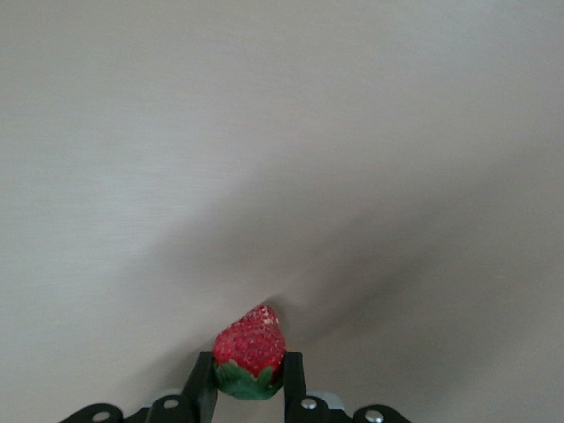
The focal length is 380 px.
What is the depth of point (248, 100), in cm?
17.7
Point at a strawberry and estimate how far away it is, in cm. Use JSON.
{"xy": [248, 352], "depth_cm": 14.7}
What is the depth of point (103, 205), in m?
0.173
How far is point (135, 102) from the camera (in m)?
0.173
